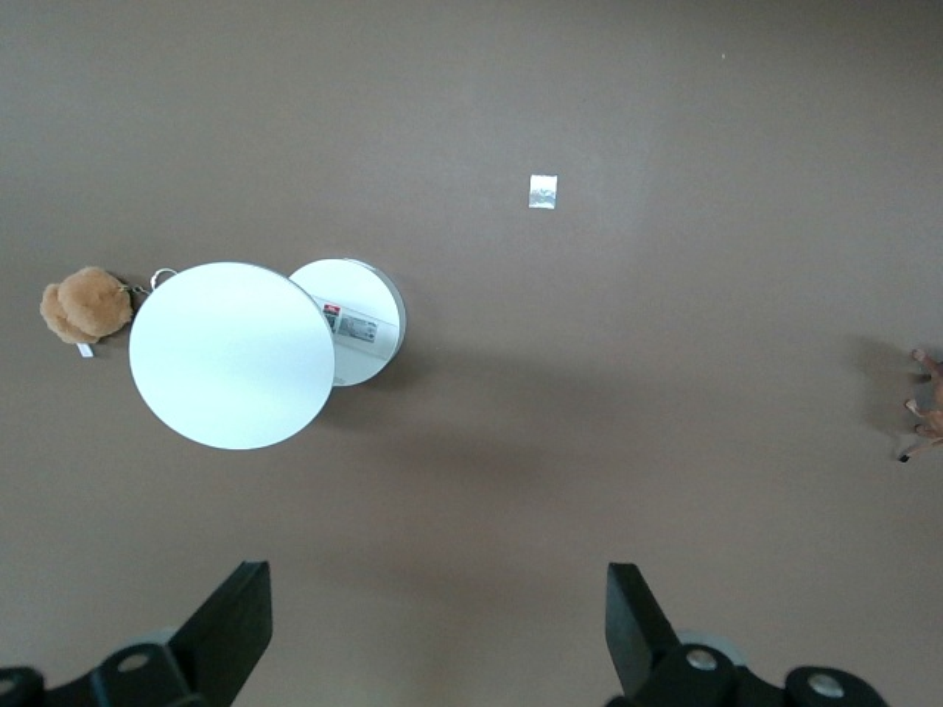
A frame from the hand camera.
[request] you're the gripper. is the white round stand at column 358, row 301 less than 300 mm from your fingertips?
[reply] No
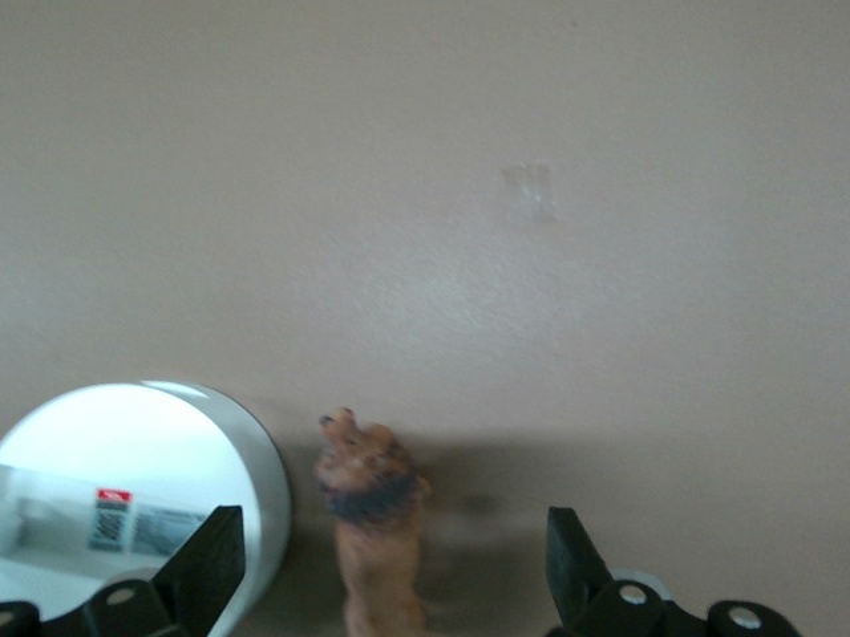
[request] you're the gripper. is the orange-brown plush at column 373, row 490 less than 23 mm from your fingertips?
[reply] Yes
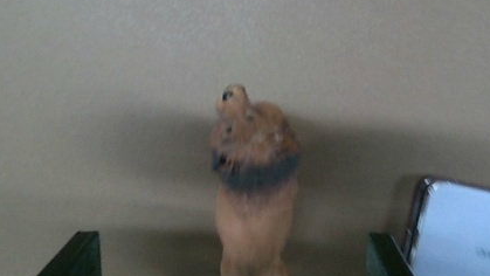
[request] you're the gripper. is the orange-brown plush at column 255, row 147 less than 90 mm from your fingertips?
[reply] Yes
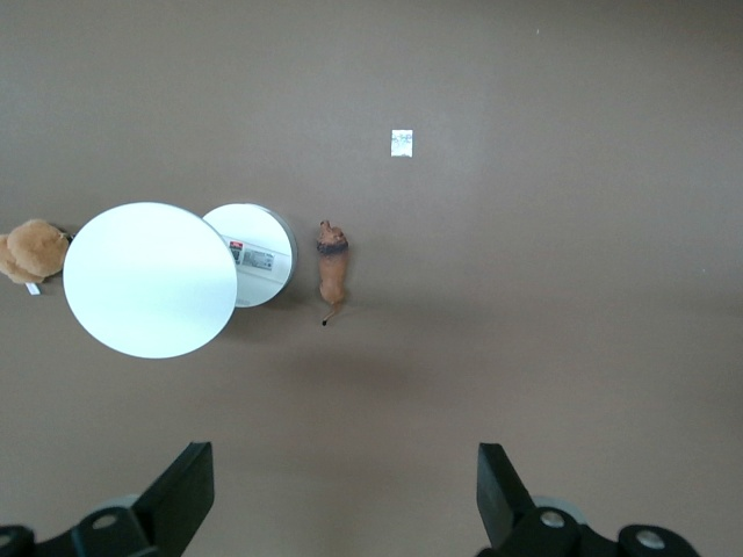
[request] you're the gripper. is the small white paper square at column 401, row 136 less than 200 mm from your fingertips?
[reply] No
